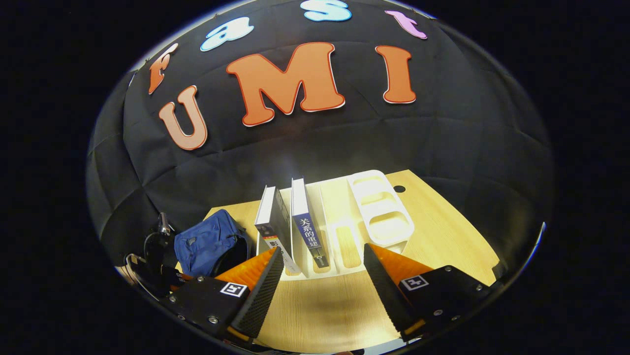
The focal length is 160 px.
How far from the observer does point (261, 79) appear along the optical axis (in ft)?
0.876

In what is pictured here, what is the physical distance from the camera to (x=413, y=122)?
36.8 centimetres

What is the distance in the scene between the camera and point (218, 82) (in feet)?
0.838
